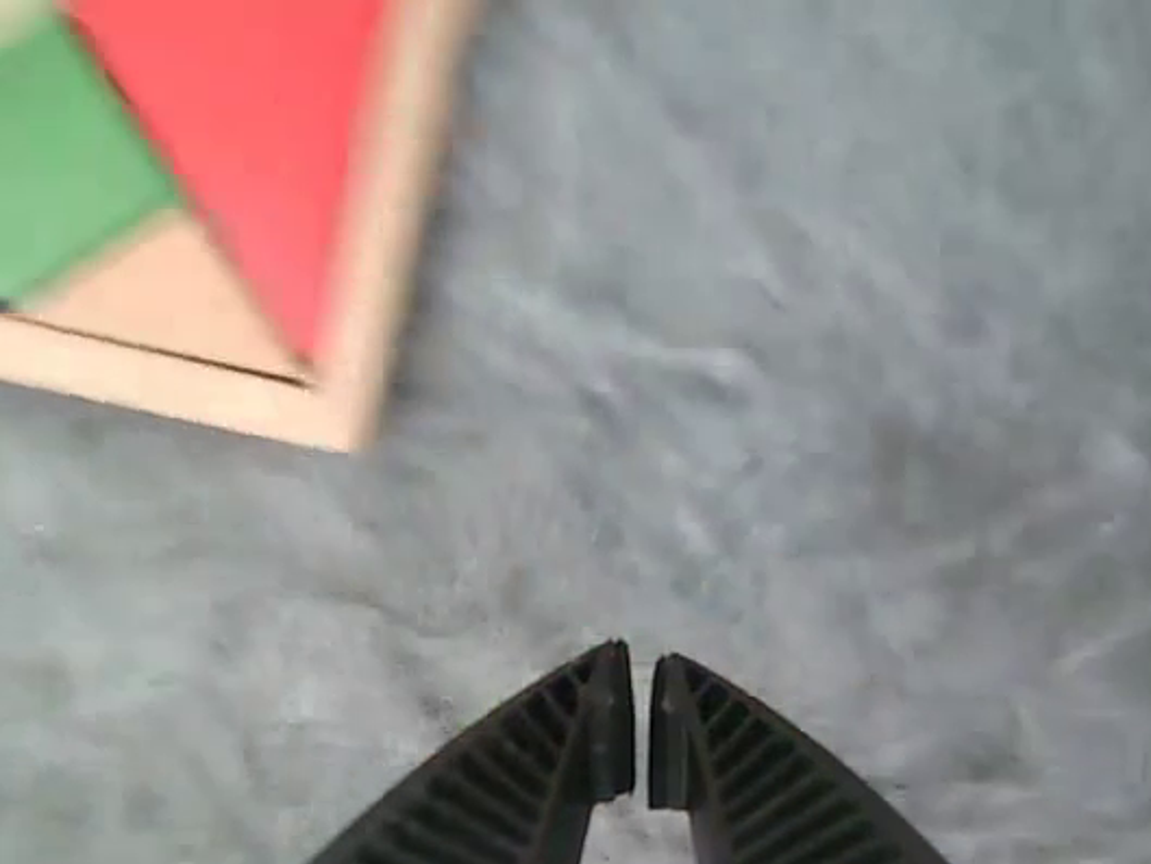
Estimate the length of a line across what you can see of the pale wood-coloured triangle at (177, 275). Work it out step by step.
True size ≈ 2.2 cm
Edges: (161, 348), (191, 217)
Size in pixels = √((191 − 161)² + (348 − 217)²) = 134 px
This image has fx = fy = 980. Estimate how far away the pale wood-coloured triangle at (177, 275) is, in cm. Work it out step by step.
Depth = focal length × true size ÷ size in pixels = 980 × 2.2 ÷ 134 = 16.1 cm
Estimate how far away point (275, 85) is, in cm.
15.9
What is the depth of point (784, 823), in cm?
9.8
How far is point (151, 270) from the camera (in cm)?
16.4
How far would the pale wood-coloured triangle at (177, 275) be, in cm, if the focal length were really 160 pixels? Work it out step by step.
Depth = focal length × true size ÷ size in pixels = 160 × 2.2 ÷ 134 = 2.6 cm
